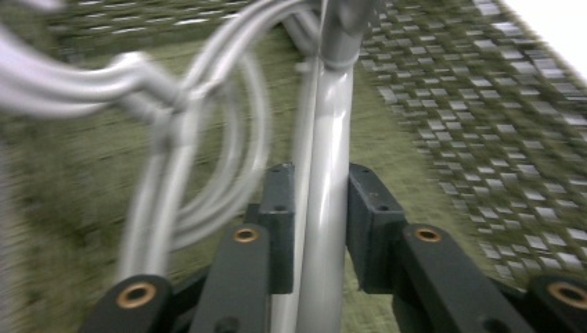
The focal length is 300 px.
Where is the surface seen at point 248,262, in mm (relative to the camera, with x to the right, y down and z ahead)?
(-9, 20, 62)

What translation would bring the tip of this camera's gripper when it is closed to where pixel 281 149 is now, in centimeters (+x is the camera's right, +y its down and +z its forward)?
(-1.9, -2.1, 11.7)

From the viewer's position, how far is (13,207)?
0.122 m

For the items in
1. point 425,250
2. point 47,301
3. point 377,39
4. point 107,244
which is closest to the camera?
point 425,250

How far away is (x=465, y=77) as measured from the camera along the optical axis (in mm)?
198

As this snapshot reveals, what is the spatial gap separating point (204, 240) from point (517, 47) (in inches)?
8.51

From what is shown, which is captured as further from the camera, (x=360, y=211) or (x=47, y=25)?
(x=47, y=25)

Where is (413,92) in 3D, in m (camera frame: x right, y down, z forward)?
(0.096, -0.060, 0.241)

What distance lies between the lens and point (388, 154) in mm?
242

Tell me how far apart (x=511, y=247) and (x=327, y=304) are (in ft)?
0.596

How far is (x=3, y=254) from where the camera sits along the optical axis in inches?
4.49

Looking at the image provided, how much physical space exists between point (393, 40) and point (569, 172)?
151 millimetres

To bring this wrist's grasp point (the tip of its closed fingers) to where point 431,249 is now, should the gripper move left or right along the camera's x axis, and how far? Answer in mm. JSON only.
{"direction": "right", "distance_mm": 21}

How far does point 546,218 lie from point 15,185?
275mm

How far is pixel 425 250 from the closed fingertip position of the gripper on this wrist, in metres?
0.053

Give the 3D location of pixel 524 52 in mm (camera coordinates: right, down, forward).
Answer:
(126, -63, 163)

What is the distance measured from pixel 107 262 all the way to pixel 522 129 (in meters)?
0.258

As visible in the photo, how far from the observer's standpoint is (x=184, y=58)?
0.841 ft

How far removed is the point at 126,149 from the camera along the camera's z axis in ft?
0.692

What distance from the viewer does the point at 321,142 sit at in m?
0.101

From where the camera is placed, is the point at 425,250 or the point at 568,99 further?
the point at 568,99

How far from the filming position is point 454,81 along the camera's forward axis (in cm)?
20.6

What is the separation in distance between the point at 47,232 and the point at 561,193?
0.882 feet

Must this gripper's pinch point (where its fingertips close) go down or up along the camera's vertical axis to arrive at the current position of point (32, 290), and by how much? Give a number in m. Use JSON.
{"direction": "down", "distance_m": 0.042}

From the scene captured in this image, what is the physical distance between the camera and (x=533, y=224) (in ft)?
0.609

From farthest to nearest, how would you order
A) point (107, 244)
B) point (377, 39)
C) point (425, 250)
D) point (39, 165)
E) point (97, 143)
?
1. point (377, 39)
2. point (97, 143)
3. point (107, 244)
4. point (39, 165)
5. point (425, 250)

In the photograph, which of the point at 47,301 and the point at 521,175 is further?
the point at 521,175
